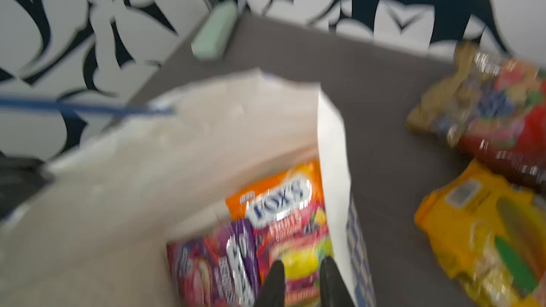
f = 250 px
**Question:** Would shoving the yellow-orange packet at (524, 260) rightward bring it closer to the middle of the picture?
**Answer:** No

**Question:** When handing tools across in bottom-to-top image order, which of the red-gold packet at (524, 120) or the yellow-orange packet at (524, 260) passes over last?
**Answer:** The red-gold packet

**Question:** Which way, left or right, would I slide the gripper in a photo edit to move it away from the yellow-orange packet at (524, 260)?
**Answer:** Left

